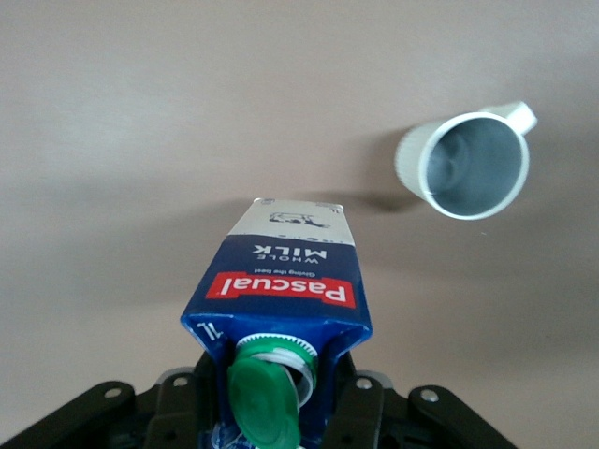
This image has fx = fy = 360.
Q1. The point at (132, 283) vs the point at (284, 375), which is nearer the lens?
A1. point at (284, 375)

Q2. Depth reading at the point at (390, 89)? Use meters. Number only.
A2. 0.355

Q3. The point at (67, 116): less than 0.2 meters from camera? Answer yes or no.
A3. no

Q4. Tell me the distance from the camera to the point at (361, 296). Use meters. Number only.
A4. 0.139

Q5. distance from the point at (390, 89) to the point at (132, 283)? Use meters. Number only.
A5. 0.347

